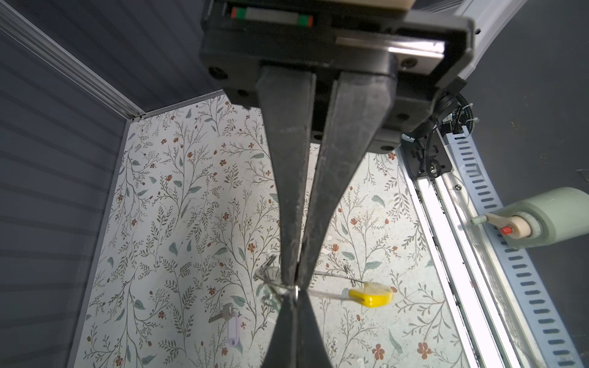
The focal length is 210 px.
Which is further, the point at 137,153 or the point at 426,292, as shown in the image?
the point at 137,153

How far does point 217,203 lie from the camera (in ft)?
1.54

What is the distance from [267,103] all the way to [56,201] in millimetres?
668

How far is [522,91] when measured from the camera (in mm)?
395

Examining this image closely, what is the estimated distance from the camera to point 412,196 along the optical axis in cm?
37.7

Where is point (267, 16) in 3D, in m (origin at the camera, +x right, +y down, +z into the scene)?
(-0.010, -0.057, 0.075)

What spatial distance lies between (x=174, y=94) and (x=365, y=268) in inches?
28.03

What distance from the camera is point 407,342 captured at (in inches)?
12.15

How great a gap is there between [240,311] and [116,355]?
26.7 cm

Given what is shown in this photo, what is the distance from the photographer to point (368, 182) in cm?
40.5

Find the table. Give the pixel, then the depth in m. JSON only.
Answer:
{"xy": [178, 197], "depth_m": 0.501}

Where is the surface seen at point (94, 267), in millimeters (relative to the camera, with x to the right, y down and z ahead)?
(-476, 186, 492)

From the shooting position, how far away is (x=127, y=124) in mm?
664

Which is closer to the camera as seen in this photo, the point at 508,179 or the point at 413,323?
the point at 413,323

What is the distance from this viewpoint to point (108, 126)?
2.019 feet

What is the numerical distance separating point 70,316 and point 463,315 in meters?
0.77

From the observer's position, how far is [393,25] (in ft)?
0.24

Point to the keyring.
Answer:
(371,294)

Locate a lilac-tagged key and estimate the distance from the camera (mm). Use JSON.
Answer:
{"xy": [223, 315], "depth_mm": 382}

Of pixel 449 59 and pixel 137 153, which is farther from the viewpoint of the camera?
pixel 137 153
